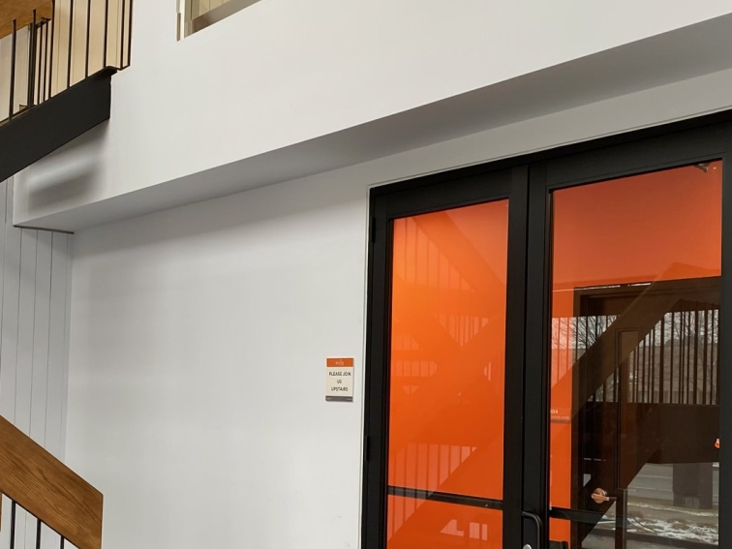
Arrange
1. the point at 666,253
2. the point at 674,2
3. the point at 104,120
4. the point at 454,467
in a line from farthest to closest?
1. the point at 104,120
2. the point at 454,467
3. the point at 666,253
4. the point at 674,2

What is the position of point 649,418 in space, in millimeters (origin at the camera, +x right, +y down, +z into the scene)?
(1019, 522, 3637)

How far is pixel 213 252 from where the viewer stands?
5874 mm

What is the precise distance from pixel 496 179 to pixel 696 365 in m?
1.22

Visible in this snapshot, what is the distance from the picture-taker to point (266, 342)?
5393 mm

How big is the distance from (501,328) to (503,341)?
0.18 ft

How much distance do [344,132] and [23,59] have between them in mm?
3744

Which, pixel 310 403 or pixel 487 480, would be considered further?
pixel 310 403

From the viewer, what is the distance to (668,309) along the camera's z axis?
362cm

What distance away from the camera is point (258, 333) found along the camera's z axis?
17.9 ft

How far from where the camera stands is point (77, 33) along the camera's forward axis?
288 inches

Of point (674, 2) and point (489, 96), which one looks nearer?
point (674, 2)

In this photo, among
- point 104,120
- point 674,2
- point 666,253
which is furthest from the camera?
point 104,120

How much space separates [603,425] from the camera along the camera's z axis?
3.77 metres

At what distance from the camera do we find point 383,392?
4717mm

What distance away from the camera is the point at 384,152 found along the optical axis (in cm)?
473

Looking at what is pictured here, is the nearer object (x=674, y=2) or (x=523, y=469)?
(x=674, y=2)

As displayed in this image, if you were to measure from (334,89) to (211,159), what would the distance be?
0.97 m

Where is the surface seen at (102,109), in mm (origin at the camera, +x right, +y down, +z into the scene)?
(-1521, -944, 5824)

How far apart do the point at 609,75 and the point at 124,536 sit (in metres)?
4.45

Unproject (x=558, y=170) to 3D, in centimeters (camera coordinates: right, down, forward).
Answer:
(76, -41, 405)

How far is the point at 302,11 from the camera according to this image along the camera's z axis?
454 cm

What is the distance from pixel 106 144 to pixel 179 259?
81cm
